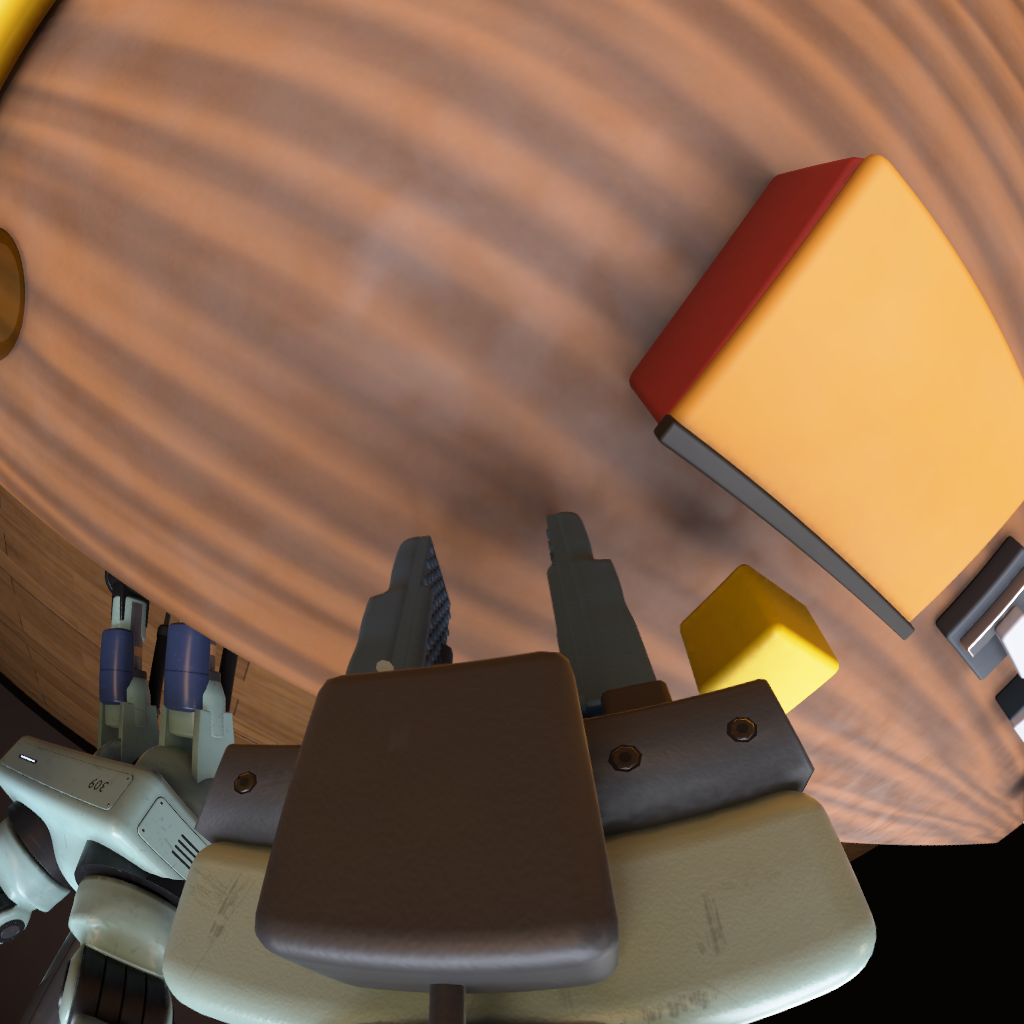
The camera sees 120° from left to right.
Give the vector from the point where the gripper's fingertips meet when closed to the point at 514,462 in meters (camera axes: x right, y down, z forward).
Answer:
(0.006, -0.033, 0.010)

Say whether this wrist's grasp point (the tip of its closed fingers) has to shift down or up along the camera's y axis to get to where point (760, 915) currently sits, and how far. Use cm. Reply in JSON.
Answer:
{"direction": "down", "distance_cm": 2.9}

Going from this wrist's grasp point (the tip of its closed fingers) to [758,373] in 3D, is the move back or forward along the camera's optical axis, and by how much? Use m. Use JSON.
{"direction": "back", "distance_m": 0.061}

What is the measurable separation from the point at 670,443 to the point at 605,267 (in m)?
0.07

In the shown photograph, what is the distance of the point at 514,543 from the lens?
0.18 metres

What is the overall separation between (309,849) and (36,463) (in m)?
0.28

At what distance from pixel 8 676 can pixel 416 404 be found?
3.58 meters

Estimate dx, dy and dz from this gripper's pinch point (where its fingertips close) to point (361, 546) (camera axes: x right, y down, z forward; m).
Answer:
(-0.054, -0.002, 0.029)

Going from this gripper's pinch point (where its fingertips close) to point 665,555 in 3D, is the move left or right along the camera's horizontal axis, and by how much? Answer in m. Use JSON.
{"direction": "right", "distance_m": 0.065}

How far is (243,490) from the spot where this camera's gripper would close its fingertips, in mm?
107

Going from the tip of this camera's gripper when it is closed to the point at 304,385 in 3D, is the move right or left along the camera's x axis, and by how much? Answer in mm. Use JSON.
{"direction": "left", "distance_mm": 67}

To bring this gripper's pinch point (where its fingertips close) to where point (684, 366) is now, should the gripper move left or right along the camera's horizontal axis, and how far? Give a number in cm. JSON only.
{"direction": "right", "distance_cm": 4.8}

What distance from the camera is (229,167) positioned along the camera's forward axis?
11.6 cm

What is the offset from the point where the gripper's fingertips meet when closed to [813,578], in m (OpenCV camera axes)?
(0.139, 0.014, 0.030)

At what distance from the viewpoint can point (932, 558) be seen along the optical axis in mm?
118

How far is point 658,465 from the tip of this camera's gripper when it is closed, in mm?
66

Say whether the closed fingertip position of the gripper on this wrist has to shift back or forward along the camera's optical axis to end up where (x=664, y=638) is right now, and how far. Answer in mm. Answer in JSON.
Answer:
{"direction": "forward", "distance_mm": 48}

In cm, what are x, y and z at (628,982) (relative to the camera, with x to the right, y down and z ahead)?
(1.2, 4.9, 3.3)

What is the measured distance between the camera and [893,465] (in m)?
0.10

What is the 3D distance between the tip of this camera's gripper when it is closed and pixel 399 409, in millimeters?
60
